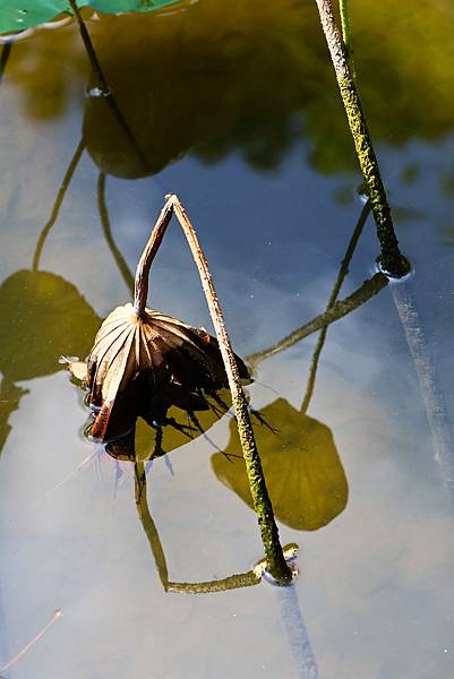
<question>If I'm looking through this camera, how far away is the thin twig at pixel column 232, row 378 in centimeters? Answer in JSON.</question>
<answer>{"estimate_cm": 90.7}</answer>
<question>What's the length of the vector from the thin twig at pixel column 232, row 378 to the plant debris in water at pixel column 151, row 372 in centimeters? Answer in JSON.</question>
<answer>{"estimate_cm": 11.5}</answer>
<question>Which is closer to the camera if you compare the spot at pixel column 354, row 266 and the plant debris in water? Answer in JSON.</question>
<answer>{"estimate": "plant debris in water"}</answer>
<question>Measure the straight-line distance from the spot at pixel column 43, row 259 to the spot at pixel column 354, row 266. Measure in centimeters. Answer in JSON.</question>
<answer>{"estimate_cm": 25.9}</answer>
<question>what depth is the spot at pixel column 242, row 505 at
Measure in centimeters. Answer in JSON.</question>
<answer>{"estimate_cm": 105.3}</answer>
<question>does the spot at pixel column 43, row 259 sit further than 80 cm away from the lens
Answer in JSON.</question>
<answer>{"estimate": true}</answer>
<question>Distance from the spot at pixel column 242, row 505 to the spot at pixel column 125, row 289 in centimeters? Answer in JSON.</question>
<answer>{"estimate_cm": 23.5}</answer>
